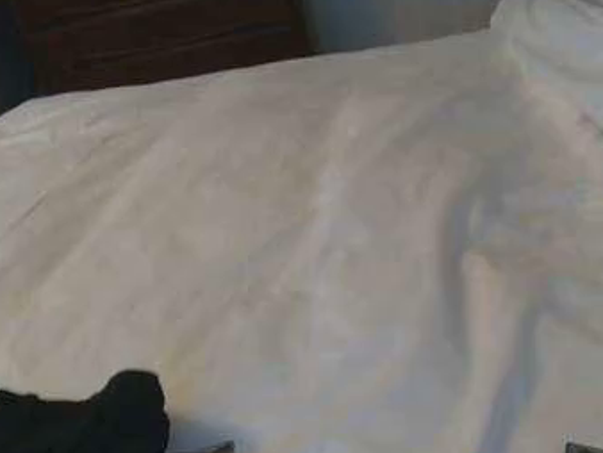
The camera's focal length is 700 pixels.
[request] How far is the surface at column 136, row 97 from me, looking through this camera, in cm?
[reply] around 141.3 centimeters
[request] Measure the surface at column 361, row 302 to the surface at column 136, row 97, straight line. Answer in cm.
[reply] around 98.5 centimeters
[request] Estimate depth: the surface at column 316, row 97. Answer in cm.
[reply] around 115.6 centimeters
[request] Can you tell how far the surface at column 56, row 150 is from the camera, in cm?
[reply] around 115.8 centimeters
[request] Check: the surface at column 61, row 311 nearer than 90 centimeters to camera?
[reply] yes
[request] How far away from the viewer does the surface at column 393, row 11 sit, in cm?
[reply] around 332.5 centimeters
[request] Please compute the straight-line distance between the surface at column 56, row 150 and the surface at column 61, row 311. Answer in cm.
[reply] around 55.8 centimeters
[request] From where this photo was taken, how far away is the surface at column 361, row 302, in cm?
[reply] around 55.0 centimeters
